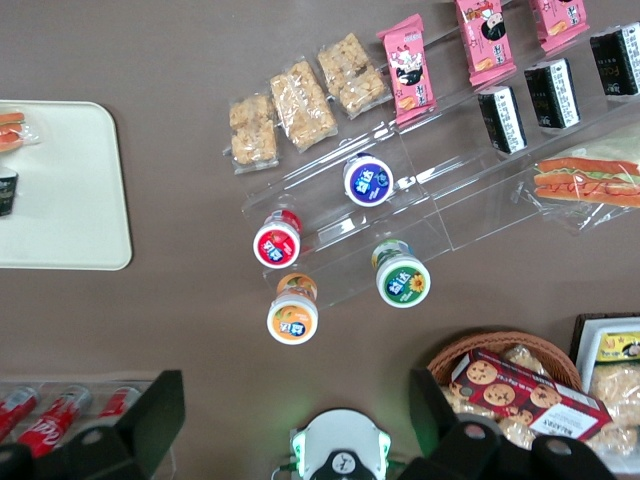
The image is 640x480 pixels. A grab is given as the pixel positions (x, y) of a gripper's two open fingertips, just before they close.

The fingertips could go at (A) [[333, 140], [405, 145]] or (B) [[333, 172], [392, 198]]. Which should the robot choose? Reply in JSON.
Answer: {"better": "B", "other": "slips"}

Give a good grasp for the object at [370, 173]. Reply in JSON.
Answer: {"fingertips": [[340, 197], [392, 160]]}

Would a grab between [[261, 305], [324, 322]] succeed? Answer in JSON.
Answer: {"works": true}

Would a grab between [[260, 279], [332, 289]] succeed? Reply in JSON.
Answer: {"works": false, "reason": "slips"}

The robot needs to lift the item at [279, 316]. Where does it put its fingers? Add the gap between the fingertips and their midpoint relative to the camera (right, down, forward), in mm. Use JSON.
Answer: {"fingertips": [[261, 304], [326, 314]], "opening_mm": 75, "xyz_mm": [-35, 80, 444]}

